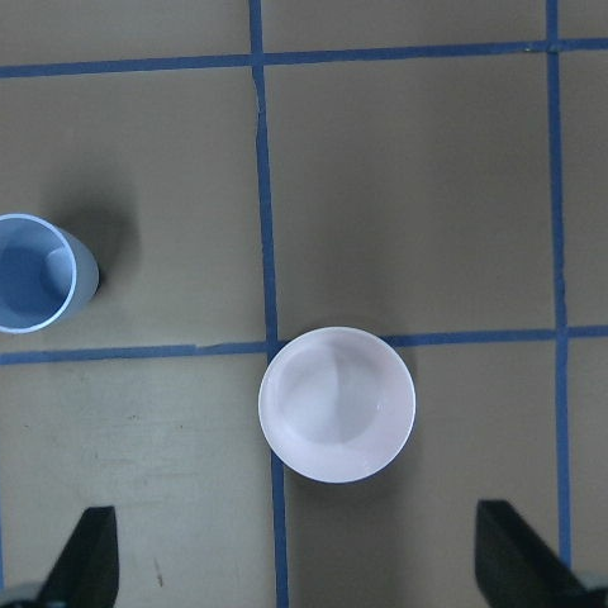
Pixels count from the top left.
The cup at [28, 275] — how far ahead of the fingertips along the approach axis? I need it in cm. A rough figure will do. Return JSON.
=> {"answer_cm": 31}
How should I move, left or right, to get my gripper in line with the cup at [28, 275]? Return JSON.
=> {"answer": "left"}
